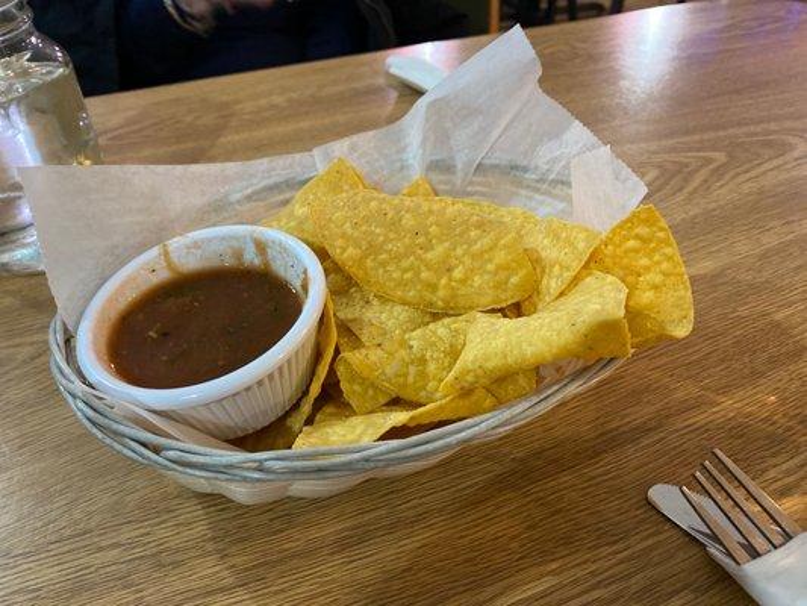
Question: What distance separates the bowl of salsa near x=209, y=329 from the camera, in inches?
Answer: 16.3 in

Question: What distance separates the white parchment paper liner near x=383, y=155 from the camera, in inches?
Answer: 19.9 in

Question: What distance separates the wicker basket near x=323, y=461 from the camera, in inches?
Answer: 13.5 in

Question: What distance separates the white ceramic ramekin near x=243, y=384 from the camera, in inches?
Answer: 14.8 in

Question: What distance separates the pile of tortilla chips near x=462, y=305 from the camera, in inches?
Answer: 16.3 in

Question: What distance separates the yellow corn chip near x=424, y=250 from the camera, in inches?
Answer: 16.7 in

